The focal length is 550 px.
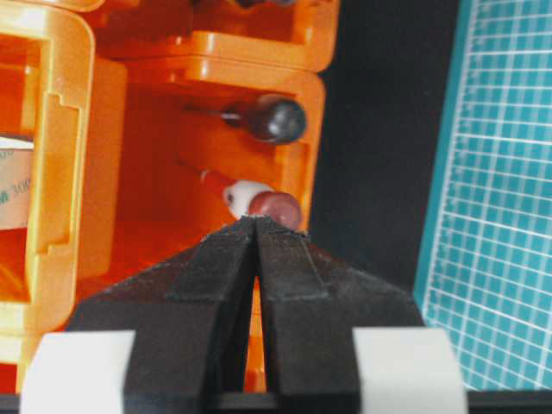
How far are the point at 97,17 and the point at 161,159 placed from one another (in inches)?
6.32

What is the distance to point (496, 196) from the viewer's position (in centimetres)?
32.7

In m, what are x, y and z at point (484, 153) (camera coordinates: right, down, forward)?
(0.133, -0.031, 0.335)

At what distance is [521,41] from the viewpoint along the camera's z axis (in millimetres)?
318

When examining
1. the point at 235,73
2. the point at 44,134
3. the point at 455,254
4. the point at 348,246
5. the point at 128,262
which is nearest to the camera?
the point at 44,134

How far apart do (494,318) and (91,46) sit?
0.883 feet

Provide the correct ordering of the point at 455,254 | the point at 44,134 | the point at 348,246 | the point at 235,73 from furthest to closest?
1. the point at 348,246
2. the point at 455,254
3. the point at 235,73
4. the point at 44,134

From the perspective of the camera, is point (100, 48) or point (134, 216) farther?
point (134, 216)

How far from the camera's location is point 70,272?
0.19 m

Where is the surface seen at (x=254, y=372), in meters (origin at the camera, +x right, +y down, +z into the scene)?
(-0.006, 0.079, 0.256)

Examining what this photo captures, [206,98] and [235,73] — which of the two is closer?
[235,73]

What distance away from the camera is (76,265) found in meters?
0.19

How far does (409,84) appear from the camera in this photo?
1.259ft

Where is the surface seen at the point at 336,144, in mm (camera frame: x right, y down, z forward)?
(57, -47, 440)

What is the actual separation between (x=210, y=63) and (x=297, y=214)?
2.85 inches

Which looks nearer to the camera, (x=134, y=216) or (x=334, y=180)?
(x=134, y=216)

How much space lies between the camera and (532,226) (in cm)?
30.8

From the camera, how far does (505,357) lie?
31.8cm

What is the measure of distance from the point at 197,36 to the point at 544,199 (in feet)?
0.69

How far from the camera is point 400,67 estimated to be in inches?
15.40

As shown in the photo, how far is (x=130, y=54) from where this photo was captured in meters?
0.28

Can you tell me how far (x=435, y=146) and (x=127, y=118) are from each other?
20.6 centimetres

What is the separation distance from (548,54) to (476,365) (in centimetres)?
18.6
